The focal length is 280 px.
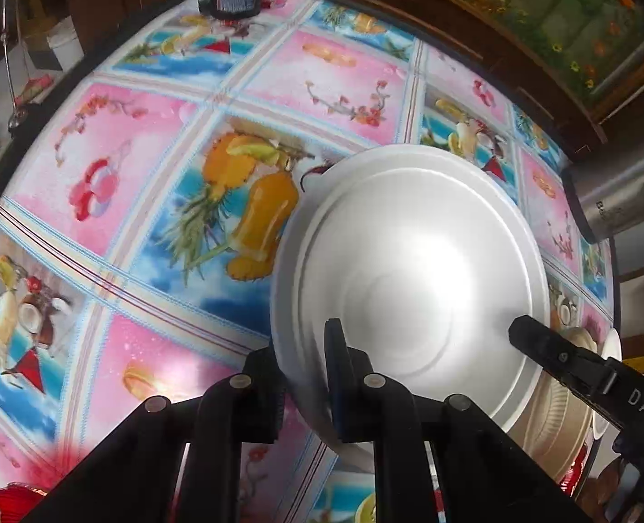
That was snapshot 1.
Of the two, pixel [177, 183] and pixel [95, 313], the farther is pixel [177, 183].
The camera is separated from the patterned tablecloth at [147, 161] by 5.7 inches.
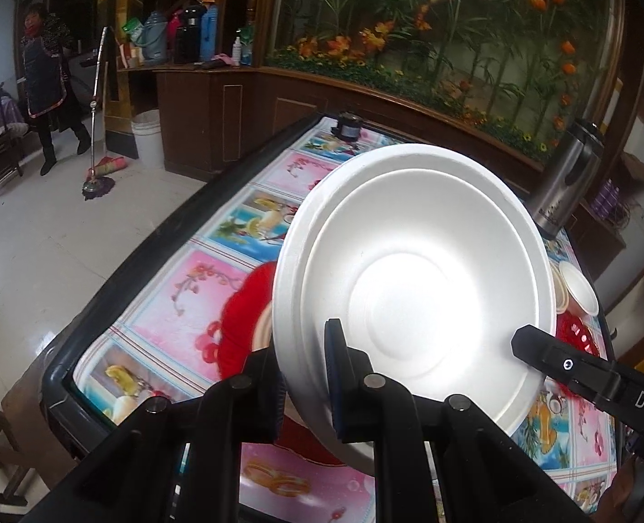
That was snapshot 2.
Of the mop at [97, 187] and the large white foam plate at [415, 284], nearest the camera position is the large white foam plate.
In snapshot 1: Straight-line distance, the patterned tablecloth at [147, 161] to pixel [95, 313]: 3.9 inches.
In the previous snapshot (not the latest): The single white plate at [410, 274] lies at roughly 6.0 inches from the camera.
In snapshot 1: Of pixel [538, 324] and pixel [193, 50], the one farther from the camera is pixel [193, 50].
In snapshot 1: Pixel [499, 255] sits 5.5 inches from the camera.
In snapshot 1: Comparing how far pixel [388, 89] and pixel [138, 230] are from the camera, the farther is pixel [388, 89].
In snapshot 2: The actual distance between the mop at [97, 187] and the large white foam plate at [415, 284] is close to 78.5 inches.
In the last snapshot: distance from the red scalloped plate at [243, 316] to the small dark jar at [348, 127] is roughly 20.0 inches
